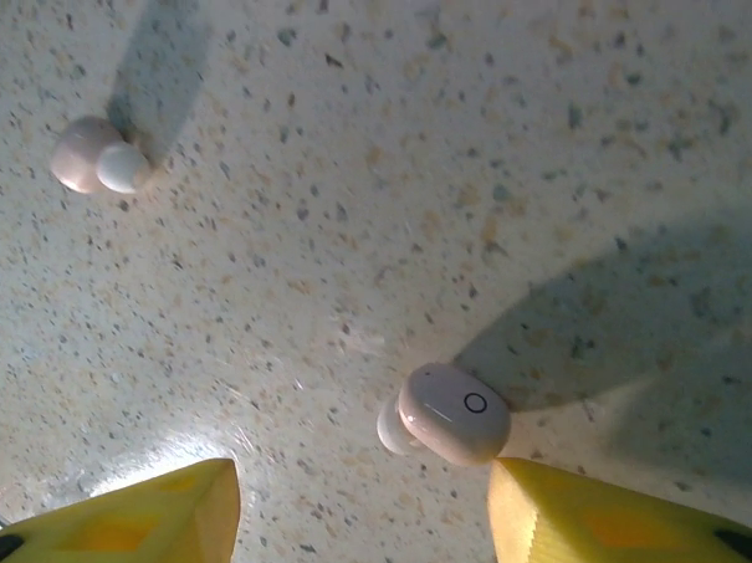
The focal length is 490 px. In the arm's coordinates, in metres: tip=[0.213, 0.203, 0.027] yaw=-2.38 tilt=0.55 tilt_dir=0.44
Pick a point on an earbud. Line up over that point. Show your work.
Earbud: pixel (444, 410)
Spot straight below the gripper: (398, 444)
Error right in the image ≈ 0.012 m
Error up in the image ≈ 0.014 m
Image right, in the arm's axes = (cos(yaw), sin(yaw)) = (cos(-2.38), sin(-2.38)) = (-0.724, -0.690)
Image up, in the arm's axes = (-sin(yaw), cos(yaw)) = (0.690, -0.724)
Move = error right * image right + error up * image up = 0.012 * (-0.724, -0.690) + 0.014 * (0.690, -0.724) = (0.001, -0.018) m
New position = tip + move = (0.213, 0.203) + (0.001, -0.018) = (0.214, 0.185) m
Length of the move = sqrt(0.001^2 + (-0.018)^2) = 0.018 m
Already lined up (within 0.02 m)? 0.018 < 0.02, so yes
